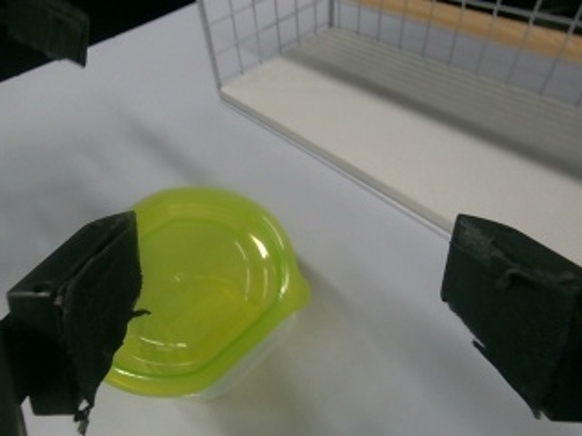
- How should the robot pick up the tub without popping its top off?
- Grip it gently around the sides of the body and keep it level, rather than pulling on the rim.
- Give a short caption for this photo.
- Green-lidded tub beside a wire rack
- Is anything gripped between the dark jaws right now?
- No, the jaws are open and nothing is gripped between them.
- The container @ <204, 280> from the surface at <519, 358>, distance? Roughly is fine.
- 128mm
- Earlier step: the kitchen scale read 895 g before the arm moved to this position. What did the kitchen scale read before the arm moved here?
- The kitchen scale read 895 g.
- Which is closer to the camera if you compare the surface at <304, 355> and the surface at <470, 175>?
- the surface at <304, 355>
- Camera distance of the container @ <204, 280>? Roughly is fine.
- 177mm
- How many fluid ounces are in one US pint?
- 16 US fluid ounces
- Estimate the camera's range to the surface at <66, 71>. Roughly is fine.
- 437mm
